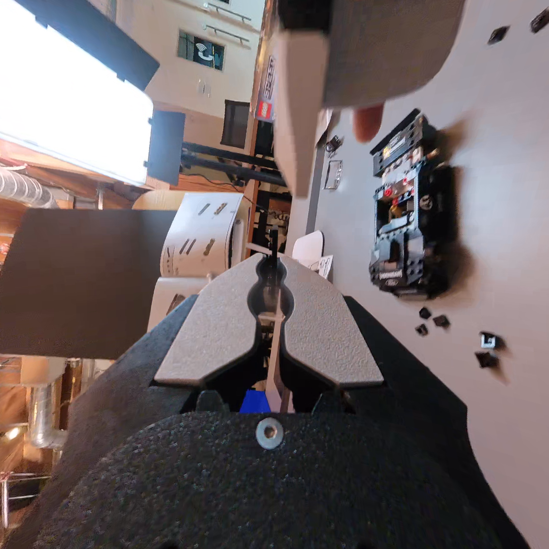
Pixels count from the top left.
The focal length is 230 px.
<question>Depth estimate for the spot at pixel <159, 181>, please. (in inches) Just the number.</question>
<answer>23.2</answer>
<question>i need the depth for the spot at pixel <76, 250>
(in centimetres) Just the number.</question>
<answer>44.5</answer>
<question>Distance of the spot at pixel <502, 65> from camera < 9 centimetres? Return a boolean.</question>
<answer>false</answer>
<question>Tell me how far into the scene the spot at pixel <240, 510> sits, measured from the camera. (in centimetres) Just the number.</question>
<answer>3.9</answer>
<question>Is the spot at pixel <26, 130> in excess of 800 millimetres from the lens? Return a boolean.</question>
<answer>false</answer>
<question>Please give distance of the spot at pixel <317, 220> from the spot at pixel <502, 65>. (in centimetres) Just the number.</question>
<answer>31.0</answer>
